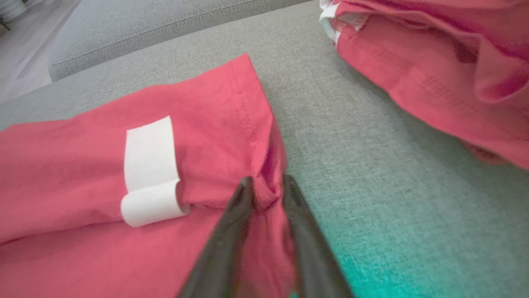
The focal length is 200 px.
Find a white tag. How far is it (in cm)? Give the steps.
Location: (151, 165)
Opposite edges: (139, 127), (155, 221)
Apparent span = √((155 − 139)² + (221 − 127)²) = 95 px
True span ≈ 4.9 cm
Depth = focal length × true span / apparent span = 200 × 4.9 / 95 = 10.3 cm
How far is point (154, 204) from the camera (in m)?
0.091
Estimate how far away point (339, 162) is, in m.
0.104
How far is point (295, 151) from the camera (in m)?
0.110
